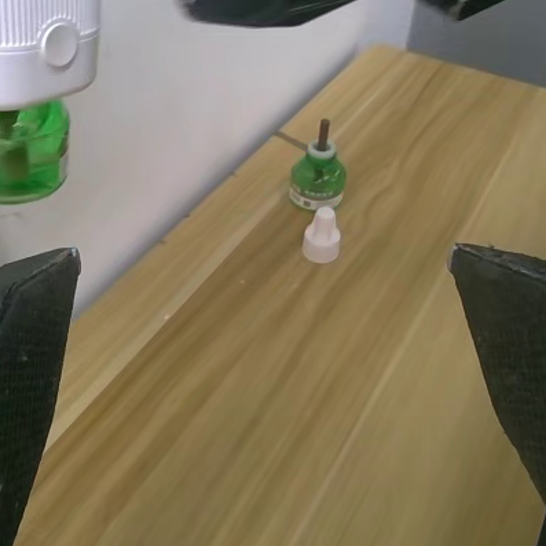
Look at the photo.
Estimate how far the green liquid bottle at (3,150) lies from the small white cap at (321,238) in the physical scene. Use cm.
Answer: 25.3 centimeters
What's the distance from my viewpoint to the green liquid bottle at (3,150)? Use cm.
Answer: 17.7 centimeters
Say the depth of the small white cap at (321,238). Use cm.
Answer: 38.3 centimeters
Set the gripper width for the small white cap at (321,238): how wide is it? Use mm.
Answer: 26 millimeters
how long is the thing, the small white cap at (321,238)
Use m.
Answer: 0.039 meters
